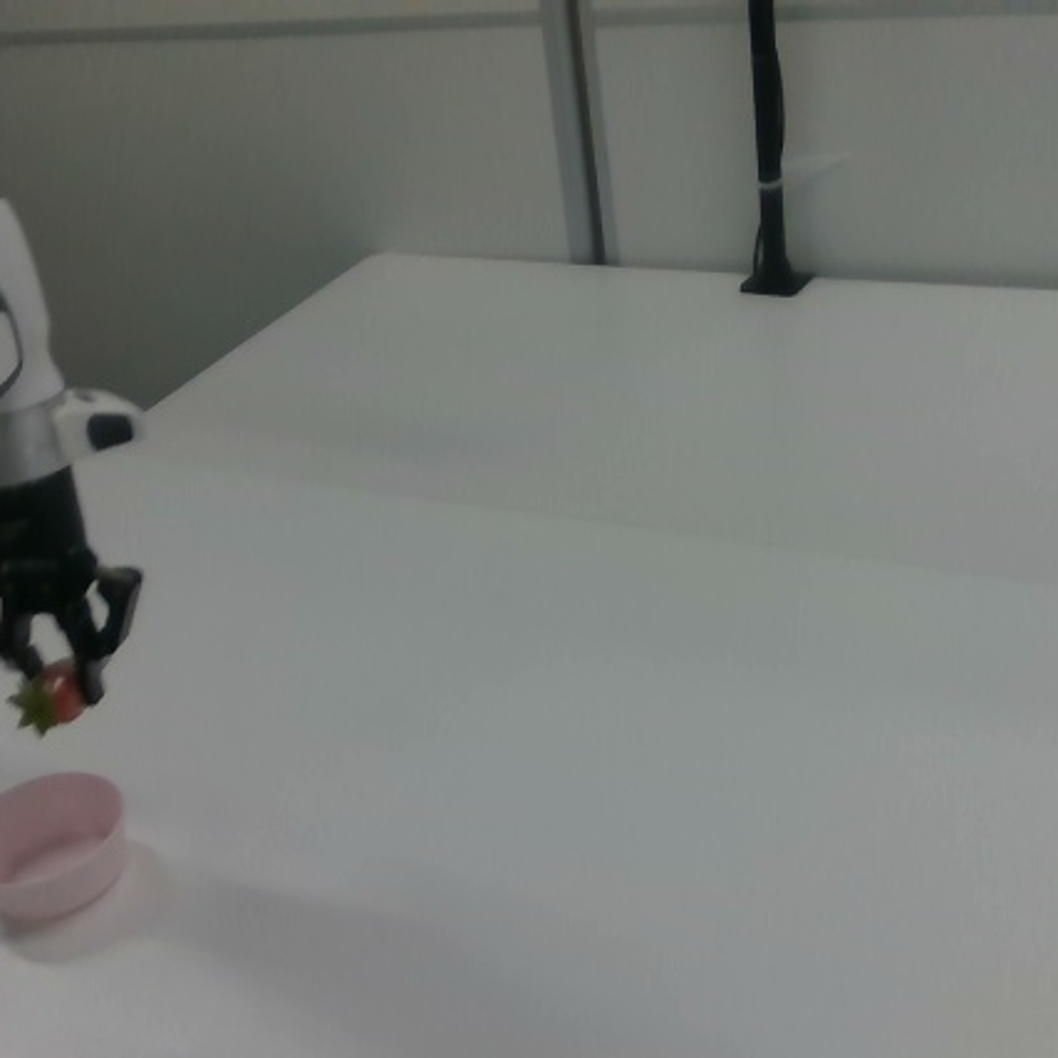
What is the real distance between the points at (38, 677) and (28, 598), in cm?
7.2
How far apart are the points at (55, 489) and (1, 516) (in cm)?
3.8
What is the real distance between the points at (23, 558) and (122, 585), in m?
0.07
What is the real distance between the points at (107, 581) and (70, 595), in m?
0.03
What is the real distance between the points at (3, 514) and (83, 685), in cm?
14.3
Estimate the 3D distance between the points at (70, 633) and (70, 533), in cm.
7.2
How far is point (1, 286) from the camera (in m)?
0.91
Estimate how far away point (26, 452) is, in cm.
95.4
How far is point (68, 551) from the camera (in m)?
1.01
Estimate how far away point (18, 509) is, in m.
0.97
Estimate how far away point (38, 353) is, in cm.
95.2
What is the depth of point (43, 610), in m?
1.03
